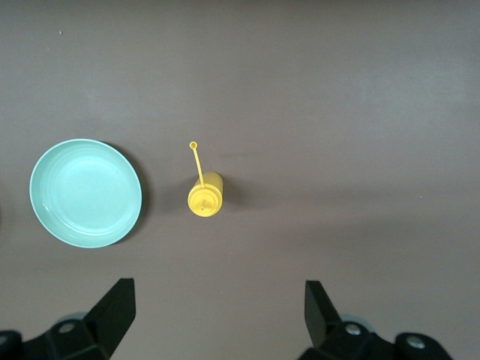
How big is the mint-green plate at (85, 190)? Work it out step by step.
Real span ≈ 19.6 cm
Edges: (30, 193), (141, 193)
Apparent span = 141 − 30 = 111 px
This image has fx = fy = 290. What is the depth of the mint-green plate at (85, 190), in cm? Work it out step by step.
Depth = focal length × real span / apparent span = 290 × 19.6 / 111 = 51.2 cm
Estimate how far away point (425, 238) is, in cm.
56.5
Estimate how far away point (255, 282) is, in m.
0.573
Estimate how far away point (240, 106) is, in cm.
52.1
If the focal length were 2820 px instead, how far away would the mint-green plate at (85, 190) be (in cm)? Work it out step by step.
Depth = focal length × real span / apparent span = 2820 × 19.6 / 111 = 497.9 cm
